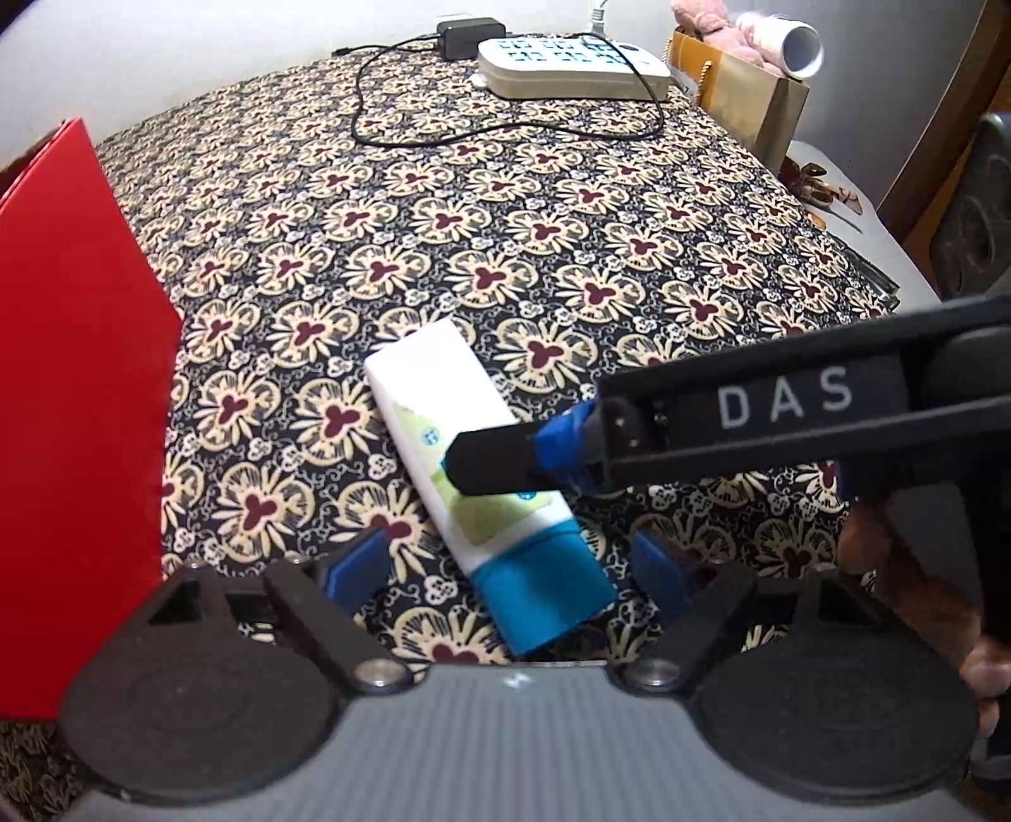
* **depth reading for the white power strip:** 30.3 cm
* **farther of the gold paper bag and the blue cap:** The gold paper bag
* **the blue cap width, estimated:** 3.6 cm
